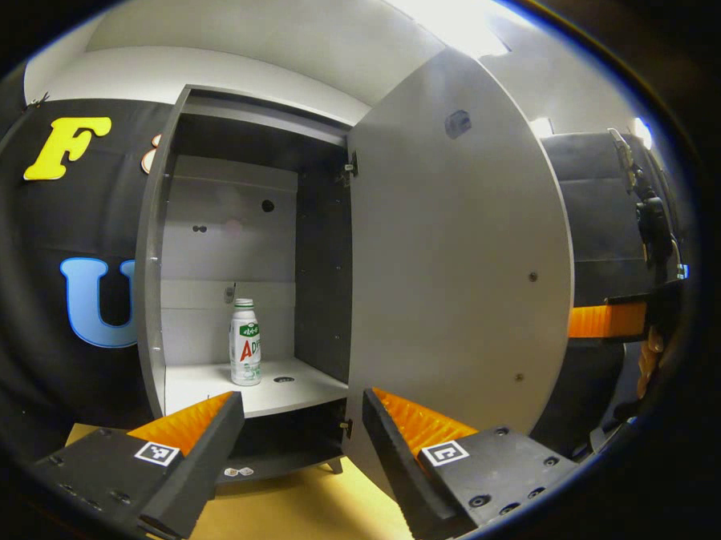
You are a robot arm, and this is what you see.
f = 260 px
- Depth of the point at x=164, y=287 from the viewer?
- 47.0 cm
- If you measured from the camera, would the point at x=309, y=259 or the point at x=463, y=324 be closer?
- the point at x=463, y=324
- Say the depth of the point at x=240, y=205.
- 60.2 cm
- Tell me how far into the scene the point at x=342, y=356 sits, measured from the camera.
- 49.6 cm
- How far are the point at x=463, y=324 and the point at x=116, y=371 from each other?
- 86.6 cm
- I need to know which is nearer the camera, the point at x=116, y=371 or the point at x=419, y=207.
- the point at x=419, y=207
